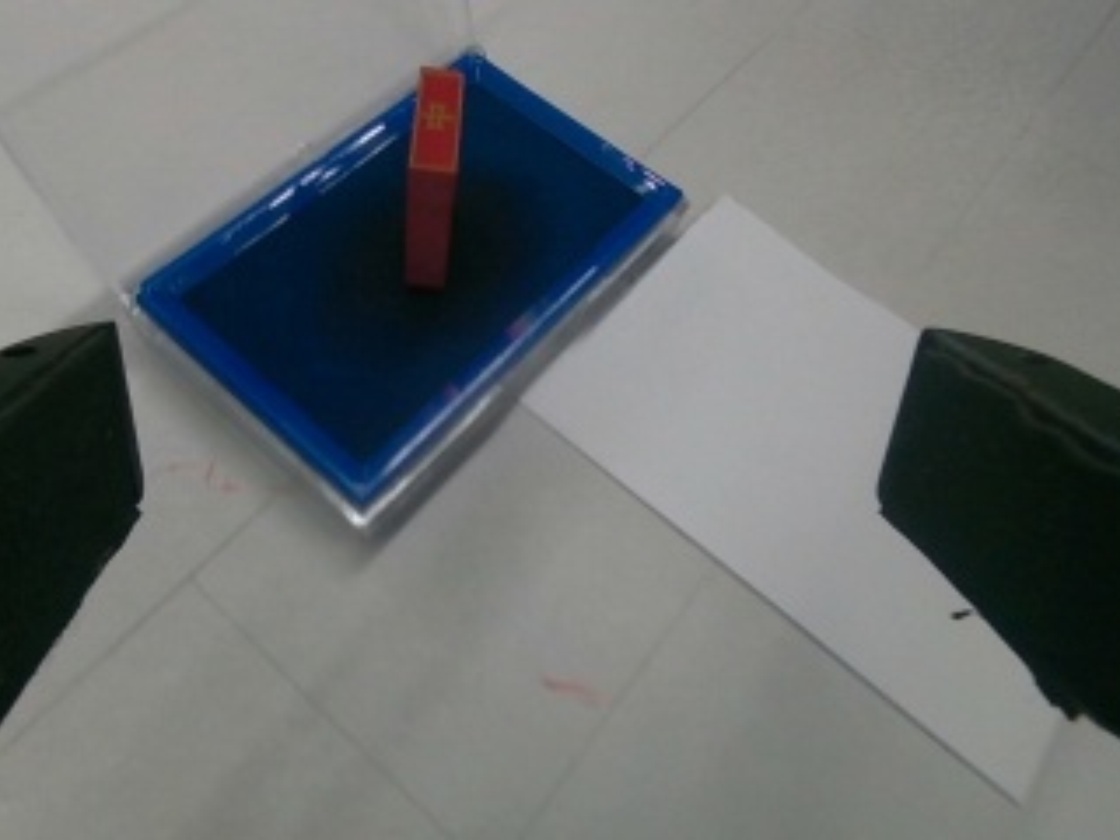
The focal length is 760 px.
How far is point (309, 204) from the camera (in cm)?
21.1
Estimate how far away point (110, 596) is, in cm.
17.3
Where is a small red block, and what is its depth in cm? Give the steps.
Pixel: (435, 173)
Edges: (427, 289), (439, 68)
Apparent size = sqrt((439 - 427)^2 + (289 - 68)^2) = 221 px
Physical size: about 5.2 cm
Depth = focal length * physical size / apparent size = 760 * 5.2 / 221 = 17.9 cm
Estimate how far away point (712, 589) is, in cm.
18.5
